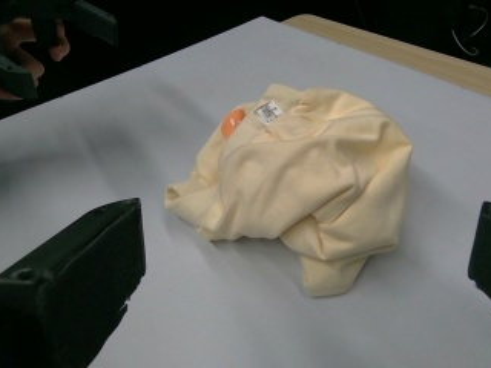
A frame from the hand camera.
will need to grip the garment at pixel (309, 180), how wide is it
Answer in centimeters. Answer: It measures about 12.9 cm.
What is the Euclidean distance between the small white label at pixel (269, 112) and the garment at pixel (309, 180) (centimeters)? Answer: Best guess: 7.3 cm.
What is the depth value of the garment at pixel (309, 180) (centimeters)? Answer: Its depth is about 20.5 cm.
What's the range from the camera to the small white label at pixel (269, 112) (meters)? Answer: I'd estimate 0.251 m.
